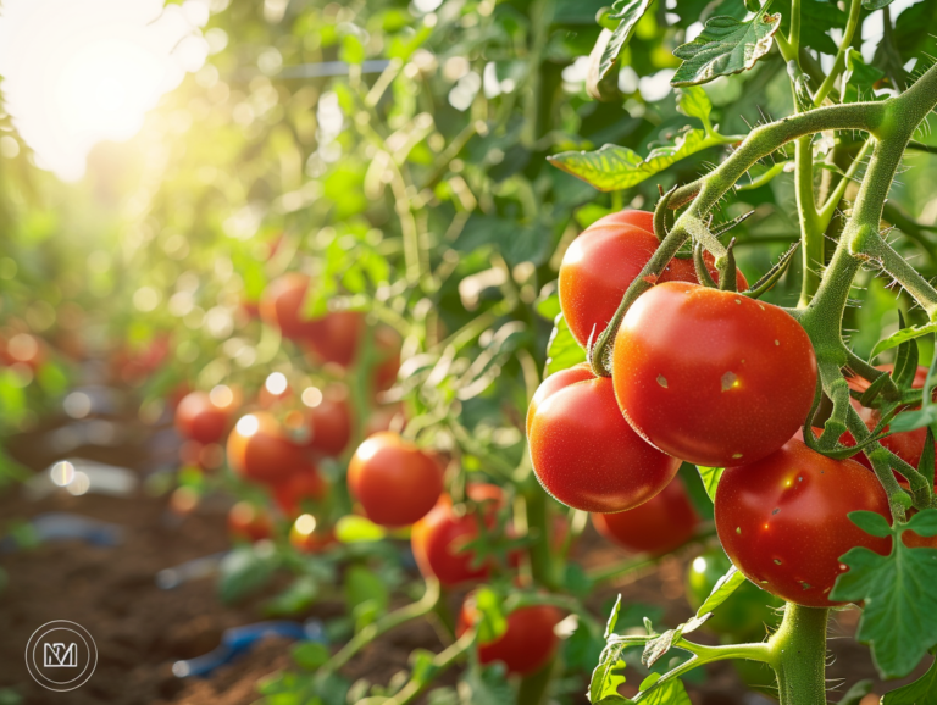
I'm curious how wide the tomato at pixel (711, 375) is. around 6.9 cm
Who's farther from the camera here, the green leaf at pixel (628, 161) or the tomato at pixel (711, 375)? the green leaf
